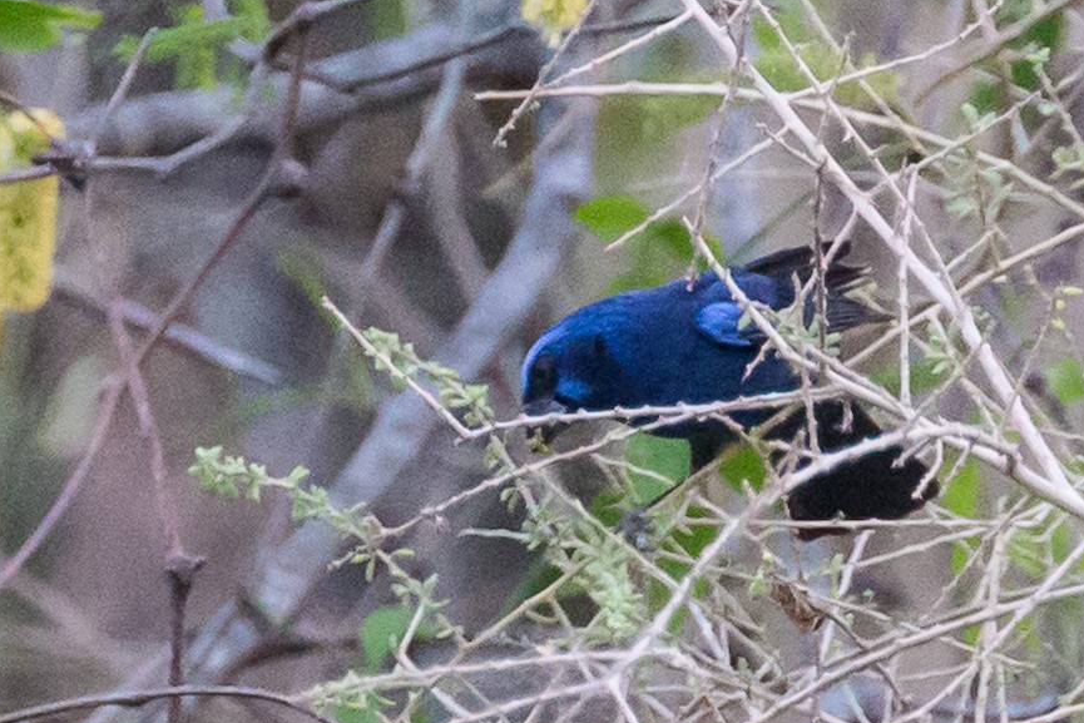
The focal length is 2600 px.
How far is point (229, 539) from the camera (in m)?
0.99
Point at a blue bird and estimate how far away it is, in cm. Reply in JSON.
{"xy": [722, 369], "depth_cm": 83.6}
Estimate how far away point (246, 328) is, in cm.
96.9
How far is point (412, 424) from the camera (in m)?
0.88
